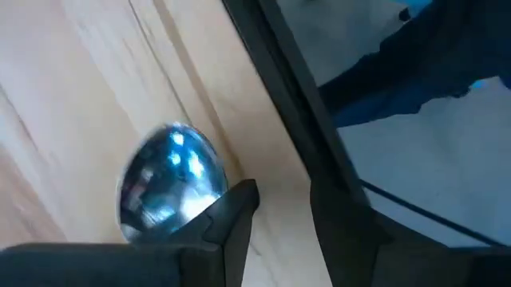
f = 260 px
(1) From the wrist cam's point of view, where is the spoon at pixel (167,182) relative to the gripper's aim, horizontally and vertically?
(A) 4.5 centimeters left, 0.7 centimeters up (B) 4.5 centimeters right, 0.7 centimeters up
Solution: A
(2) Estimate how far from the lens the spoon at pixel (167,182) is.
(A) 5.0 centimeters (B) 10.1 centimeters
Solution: B
